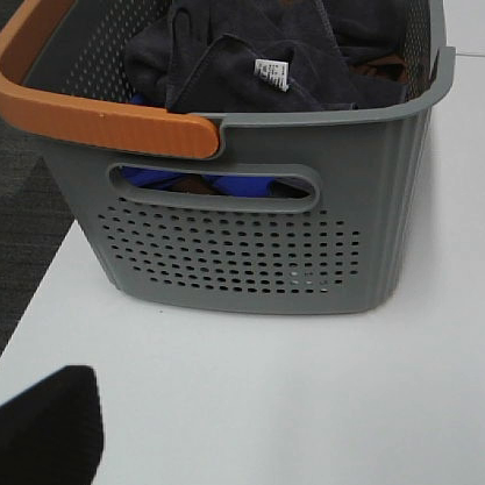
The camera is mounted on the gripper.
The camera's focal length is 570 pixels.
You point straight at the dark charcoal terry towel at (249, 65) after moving 2 inches left and 2 inches up.
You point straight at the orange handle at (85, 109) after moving 5 inches left and 1 inch up.
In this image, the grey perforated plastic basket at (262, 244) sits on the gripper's left.
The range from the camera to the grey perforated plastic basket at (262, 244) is 14 inches.
